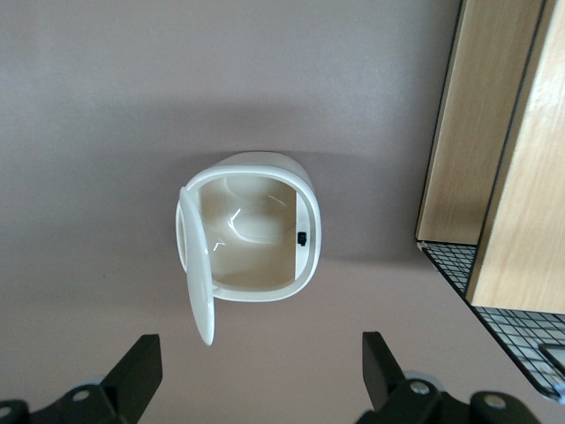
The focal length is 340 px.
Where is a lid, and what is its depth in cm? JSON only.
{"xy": [195, 264], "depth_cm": 26.5}
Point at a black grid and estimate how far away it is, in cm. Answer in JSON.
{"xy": [521, 330], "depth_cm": 26.7}
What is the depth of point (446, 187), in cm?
40.4
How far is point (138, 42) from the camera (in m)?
0.386
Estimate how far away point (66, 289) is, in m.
0.492
